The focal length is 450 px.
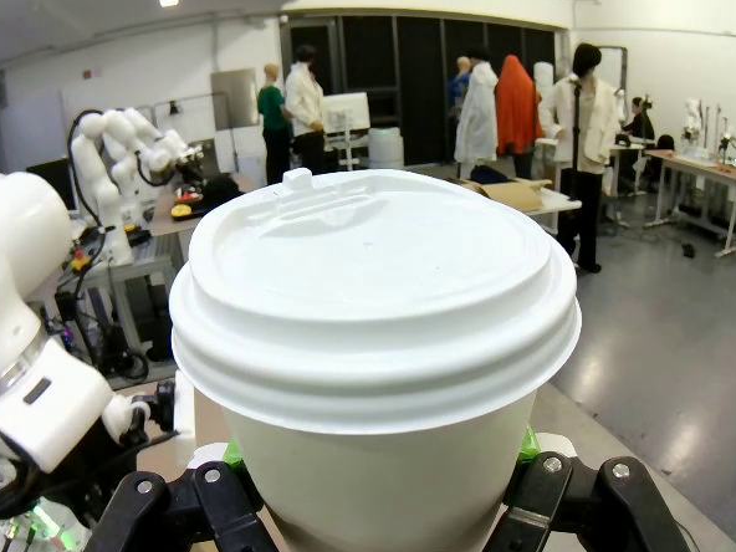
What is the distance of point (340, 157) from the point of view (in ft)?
17.009

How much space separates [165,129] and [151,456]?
233.72 inches

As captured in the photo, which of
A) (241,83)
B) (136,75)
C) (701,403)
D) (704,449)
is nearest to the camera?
(704,449)

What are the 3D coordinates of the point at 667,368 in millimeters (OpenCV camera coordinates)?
(1684, 510, 2124)

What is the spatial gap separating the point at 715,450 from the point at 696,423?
0.208 metres

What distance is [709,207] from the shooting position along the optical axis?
413.4 cm

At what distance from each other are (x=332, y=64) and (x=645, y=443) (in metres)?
6.141

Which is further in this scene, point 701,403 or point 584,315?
point 584,315

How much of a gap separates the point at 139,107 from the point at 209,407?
5872 mm

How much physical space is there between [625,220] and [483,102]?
2325mm

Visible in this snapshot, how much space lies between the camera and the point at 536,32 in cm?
671.6

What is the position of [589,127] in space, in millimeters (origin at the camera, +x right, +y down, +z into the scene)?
(1536, -1034, 2768)

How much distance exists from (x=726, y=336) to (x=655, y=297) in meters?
0.668

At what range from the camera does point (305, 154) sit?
14.049 ft

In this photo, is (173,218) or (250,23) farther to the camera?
(250,23)

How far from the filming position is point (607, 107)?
2.702 m

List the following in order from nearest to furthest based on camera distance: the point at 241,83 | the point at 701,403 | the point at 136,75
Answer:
1. the point at 701,403
2. the point at 136,75
3. the point at 241,83

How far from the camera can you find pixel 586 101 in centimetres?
271.9

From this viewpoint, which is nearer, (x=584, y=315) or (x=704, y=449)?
(x=704, y=449)

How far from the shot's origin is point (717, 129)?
3953 mm

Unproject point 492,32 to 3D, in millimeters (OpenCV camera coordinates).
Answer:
(2079, -4048, 6600)

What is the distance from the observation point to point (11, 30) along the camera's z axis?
10.316 feet

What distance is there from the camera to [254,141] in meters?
6.087
